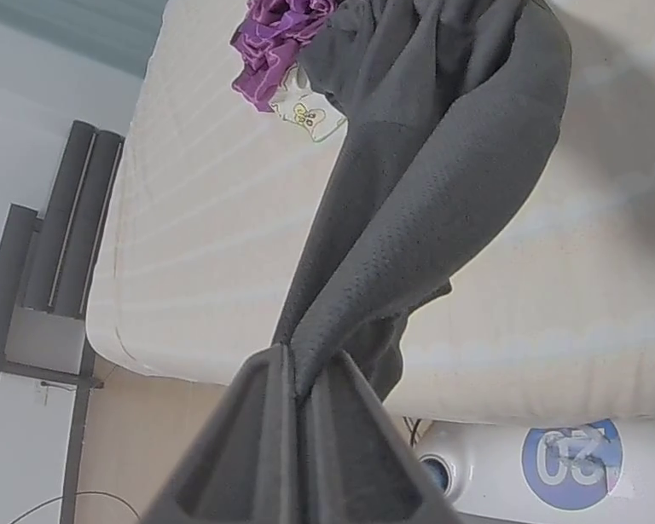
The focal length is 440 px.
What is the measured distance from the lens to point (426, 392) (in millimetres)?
343

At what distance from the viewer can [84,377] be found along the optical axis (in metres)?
2.757

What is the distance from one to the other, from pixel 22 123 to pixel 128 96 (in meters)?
0.762

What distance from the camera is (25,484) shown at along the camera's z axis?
2462 millimetres

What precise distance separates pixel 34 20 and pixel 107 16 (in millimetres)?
542

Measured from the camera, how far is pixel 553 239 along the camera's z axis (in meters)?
0.266

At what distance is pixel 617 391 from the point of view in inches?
9.62

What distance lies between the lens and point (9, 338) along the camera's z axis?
2.446m

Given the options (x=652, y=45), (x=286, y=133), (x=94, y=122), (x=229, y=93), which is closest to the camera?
(x=652, y=45)

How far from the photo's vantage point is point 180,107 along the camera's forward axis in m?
0.940

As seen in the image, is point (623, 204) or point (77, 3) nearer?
point (623, 204)

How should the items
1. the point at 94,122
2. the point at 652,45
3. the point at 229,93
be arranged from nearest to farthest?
the point at 652,45 < the point at 229,93 < the point at 94,122

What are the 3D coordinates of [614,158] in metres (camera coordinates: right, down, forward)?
(0.173, -0.052, 0.238)

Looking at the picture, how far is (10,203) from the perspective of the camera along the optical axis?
244.1 cm

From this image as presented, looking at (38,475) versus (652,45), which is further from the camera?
(38,475)

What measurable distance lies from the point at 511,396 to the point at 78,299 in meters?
2.631

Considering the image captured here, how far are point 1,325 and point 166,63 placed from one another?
1991mm

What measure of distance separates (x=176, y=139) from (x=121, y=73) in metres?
2.248

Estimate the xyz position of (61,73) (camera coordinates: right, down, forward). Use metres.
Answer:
(-1.722, -1.124, 2.349)

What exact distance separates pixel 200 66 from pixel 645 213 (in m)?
0.911

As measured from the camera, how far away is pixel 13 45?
212.2 cm

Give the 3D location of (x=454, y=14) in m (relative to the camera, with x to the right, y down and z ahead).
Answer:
(0.087, -0.154, 0.251)

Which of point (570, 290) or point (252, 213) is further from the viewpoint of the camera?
point (252, 213)
